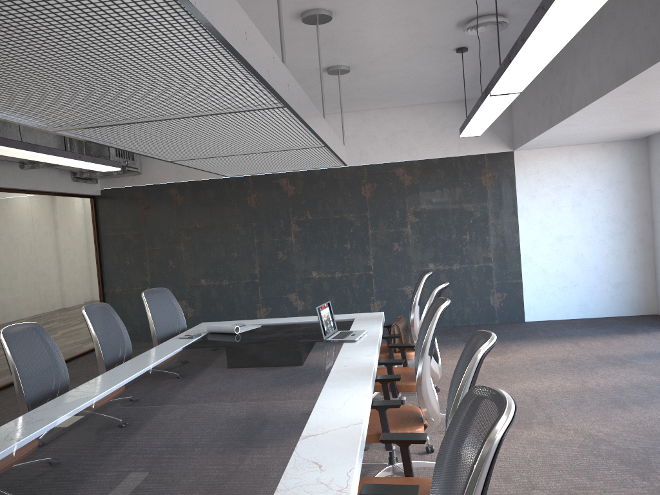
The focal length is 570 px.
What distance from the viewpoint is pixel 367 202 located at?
28.7ft

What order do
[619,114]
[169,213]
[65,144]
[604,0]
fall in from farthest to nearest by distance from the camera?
[169,213] → [65,144] → [619,114] → [604,0]

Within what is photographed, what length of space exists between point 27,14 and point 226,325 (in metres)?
4.31

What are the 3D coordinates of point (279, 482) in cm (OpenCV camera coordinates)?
(-18, 84, 204)

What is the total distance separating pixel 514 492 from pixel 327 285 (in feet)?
18.6

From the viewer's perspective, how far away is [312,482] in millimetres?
2023

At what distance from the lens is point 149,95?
8.61 feet

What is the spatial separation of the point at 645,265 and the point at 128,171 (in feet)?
25.0

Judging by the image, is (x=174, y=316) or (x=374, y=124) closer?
(x=174, y=316)

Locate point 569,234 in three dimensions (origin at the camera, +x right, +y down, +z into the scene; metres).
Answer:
(3.52, -0.19, 8.39)

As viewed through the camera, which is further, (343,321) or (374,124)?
(374,124)

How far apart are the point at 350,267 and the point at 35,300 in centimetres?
442

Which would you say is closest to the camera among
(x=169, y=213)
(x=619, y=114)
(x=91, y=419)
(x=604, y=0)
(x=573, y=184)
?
(x=604, y=0)

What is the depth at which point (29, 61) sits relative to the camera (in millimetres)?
2024

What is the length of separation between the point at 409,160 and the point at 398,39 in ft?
11.0

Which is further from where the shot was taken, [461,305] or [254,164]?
[461,305]

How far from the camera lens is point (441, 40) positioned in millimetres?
5529

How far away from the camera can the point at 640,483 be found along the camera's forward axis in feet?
11.0

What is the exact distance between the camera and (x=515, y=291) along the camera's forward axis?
852 cm

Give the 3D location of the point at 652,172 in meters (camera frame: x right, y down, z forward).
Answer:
(4.58, -1.07, 8.11)

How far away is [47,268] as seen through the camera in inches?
312

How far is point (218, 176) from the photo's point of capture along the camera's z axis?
9.00 m

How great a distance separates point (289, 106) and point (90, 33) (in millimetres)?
1313
